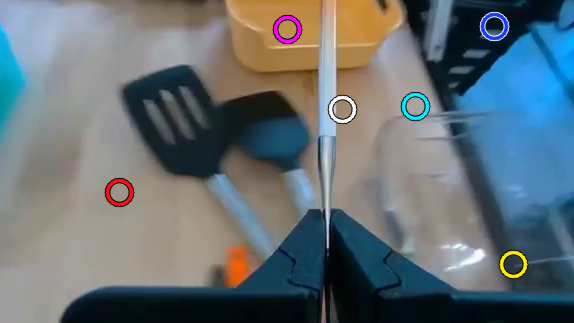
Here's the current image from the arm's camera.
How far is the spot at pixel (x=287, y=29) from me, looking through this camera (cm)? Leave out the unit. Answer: 44.4
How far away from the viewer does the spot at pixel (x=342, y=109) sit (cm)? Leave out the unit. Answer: 40.3
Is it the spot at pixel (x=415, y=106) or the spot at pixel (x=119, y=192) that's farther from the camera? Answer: spot at pixel (x=415, y=106)
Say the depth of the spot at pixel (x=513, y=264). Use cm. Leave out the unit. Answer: 34.4
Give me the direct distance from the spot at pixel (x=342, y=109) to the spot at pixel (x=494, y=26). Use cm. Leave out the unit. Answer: 37.0
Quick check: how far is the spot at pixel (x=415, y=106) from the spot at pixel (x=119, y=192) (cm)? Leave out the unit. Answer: 36.6
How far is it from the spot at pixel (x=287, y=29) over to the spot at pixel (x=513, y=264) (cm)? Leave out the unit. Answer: 39.6
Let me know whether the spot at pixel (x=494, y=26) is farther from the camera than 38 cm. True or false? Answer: true
